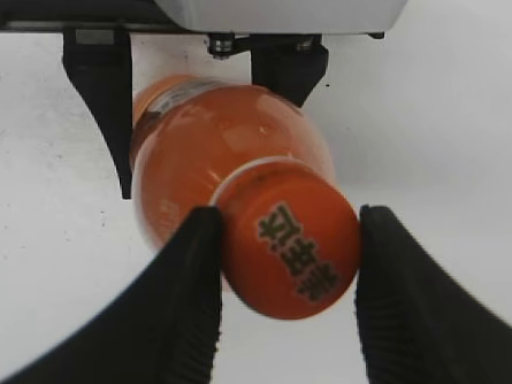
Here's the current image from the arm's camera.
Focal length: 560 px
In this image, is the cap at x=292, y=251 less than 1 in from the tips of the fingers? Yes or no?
Yes
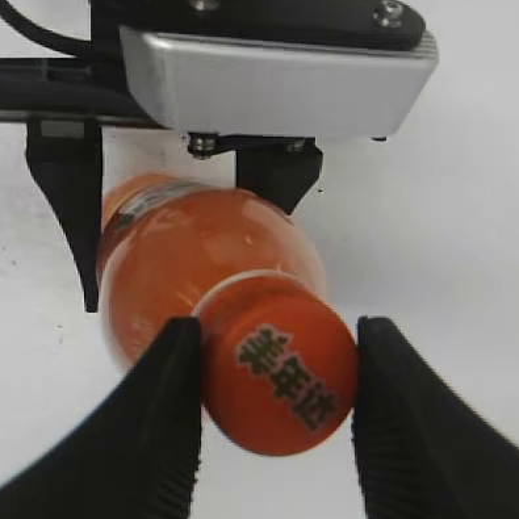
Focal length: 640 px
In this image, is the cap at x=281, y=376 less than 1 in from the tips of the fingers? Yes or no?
Yes
